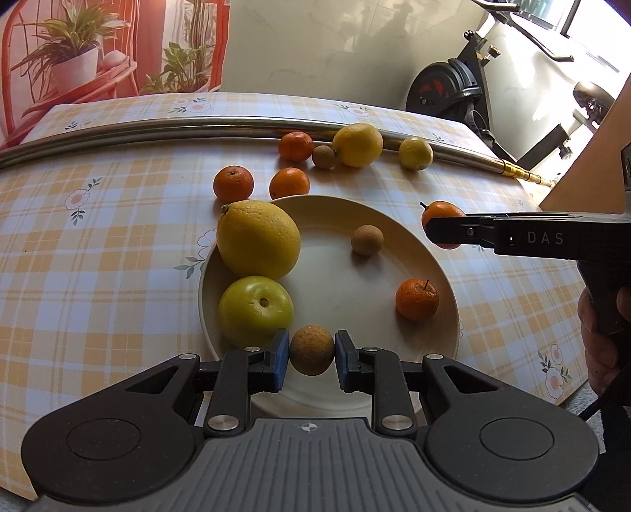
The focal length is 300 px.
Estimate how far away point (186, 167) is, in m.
0.29
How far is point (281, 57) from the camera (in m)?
1.14
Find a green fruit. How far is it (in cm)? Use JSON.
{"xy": [256, 309], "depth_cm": 16.6}
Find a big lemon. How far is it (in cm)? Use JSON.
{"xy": [258, 238], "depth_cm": 18.1}
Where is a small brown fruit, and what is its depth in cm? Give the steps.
Position in the image: (366, 240)
Opposite edges: (351, 241), (383, 241)
Span in pixels = 383 − 351 = 32 px
True span ≈ 2.8 cm
Distance = focal length × true span / span in pixels = 300 × 2.8 / 32 = 26.2 cm
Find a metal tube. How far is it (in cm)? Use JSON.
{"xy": [197, 128], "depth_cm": 30.8}
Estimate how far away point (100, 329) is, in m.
0.18
